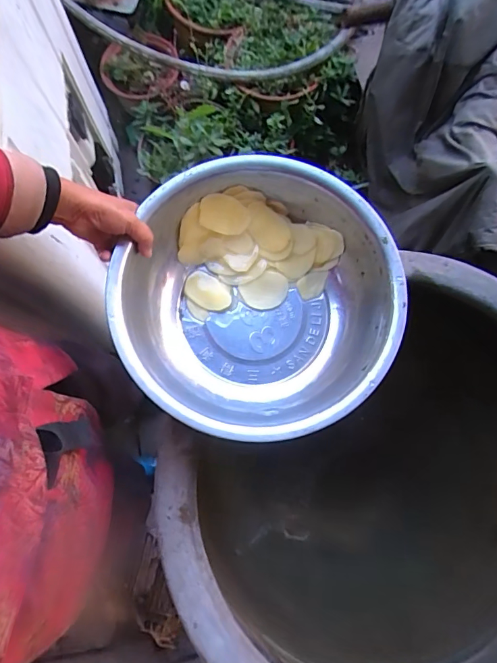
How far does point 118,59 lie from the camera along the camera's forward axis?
1305mm

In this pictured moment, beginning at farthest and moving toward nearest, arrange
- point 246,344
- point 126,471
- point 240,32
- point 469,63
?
point 240,32
point 126,471
point 469,63
point 246,344

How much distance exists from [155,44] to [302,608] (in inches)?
61.56

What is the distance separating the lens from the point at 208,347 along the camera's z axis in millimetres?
598

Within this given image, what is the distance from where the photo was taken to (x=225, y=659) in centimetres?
49.6

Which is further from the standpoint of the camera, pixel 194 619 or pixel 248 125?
pixel 248 125

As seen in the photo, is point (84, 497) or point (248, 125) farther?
point (248, 125)

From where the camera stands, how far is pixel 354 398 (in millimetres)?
476

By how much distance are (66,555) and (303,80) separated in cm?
123.5

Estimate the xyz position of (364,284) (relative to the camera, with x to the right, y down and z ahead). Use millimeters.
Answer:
(152, -61, 567)

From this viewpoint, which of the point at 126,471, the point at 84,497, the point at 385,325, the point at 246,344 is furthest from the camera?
the point at 126,471

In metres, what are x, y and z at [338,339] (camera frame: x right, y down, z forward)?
(0.121, 0.011, 0.579)

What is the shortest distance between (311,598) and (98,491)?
596 mm

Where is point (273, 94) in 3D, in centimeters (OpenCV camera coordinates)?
(6.9, -66.4, 121.4)

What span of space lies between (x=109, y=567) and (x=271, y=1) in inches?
61.22

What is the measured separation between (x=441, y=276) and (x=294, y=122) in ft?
2.756

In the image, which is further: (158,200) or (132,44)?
(132,44)

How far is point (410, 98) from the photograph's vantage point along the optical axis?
39.46 inches

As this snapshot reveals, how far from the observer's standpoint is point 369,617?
0.856 metres

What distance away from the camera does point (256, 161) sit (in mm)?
540

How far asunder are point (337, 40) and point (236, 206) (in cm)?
91.7

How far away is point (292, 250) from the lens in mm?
610

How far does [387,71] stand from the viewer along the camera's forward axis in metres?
0.988
